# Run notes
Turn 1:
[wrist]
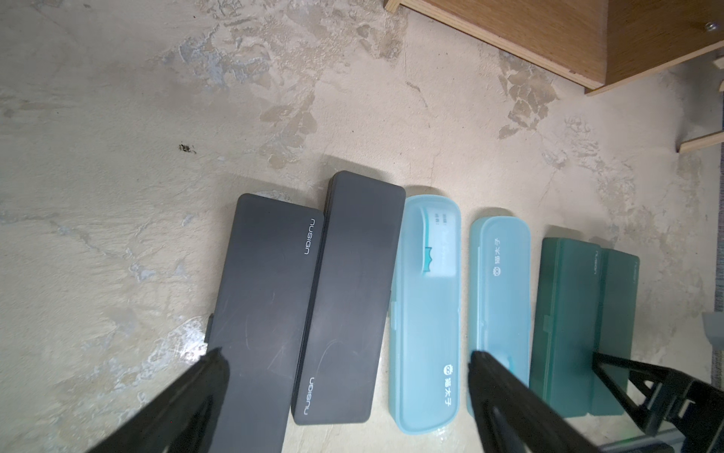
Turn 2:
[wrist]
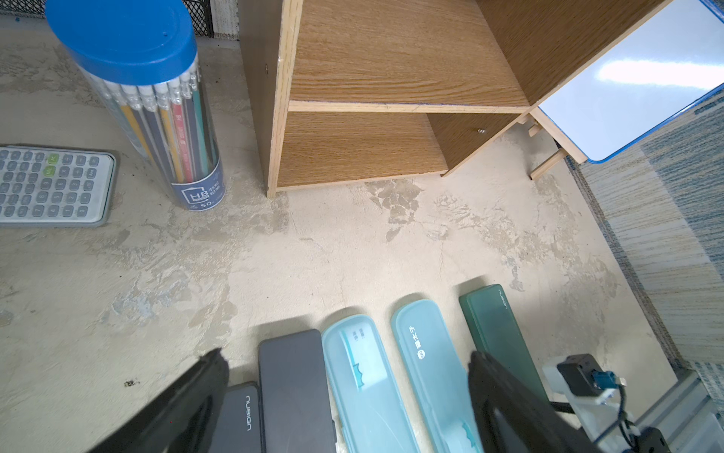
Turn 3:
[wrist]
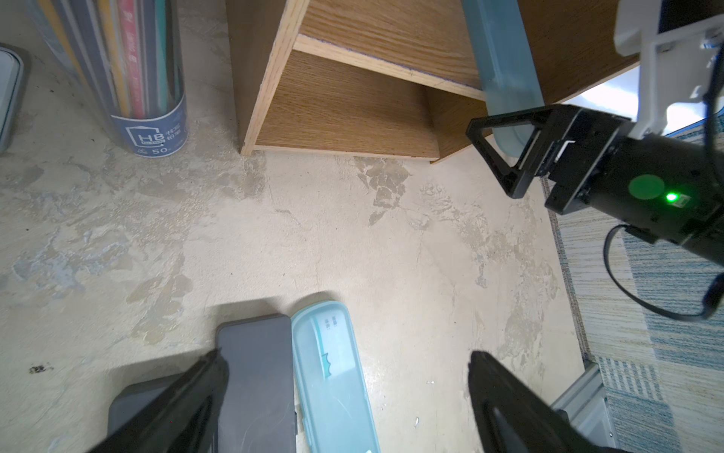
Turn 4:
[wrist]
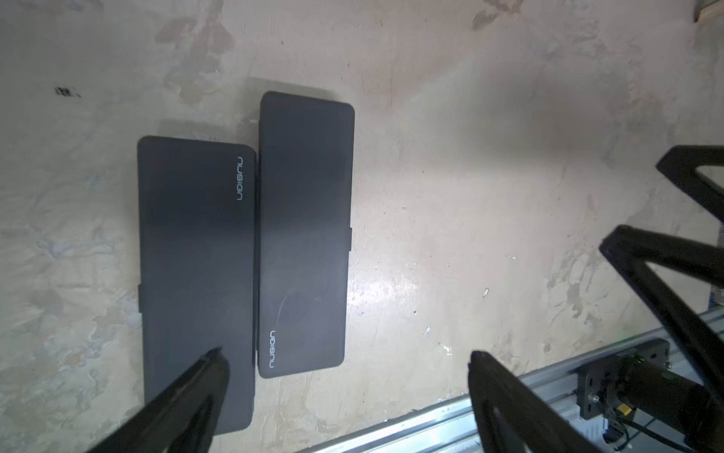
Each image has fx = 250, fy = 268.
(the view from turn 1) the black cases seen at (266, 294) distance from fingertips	0.117 m
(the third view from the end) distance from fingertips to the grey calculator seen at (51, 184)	0.365 m
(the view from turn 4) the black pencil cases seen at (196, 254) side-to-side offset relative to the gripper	left by 0.102 m
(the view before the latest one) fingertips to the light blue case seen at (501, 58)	0.264 m
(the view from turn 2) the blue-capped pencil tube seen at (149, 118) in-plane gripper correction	left by 0.136 m, up by 0.069 m
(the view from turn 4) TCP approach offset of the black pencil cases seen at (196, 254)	0.078 m
